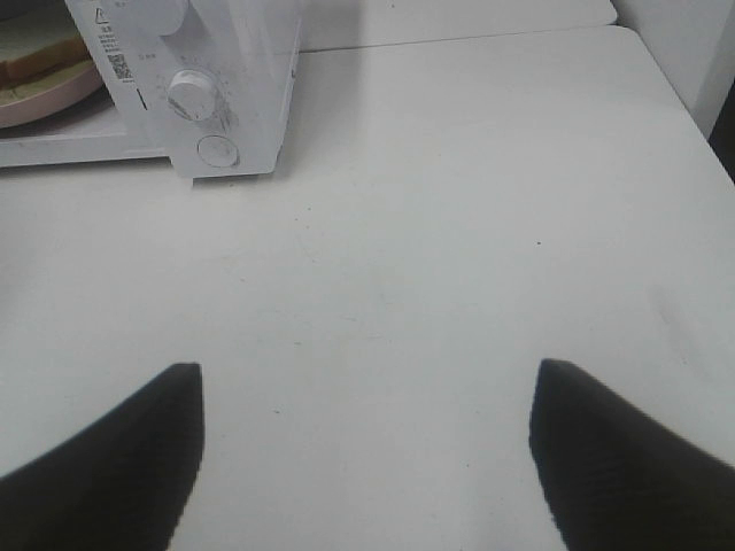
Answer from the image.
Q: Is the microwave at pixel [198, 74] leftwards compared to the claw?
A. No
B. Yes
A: B
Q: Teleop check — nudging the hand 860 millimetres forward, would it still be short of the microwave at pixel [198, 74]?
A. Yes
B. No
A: B
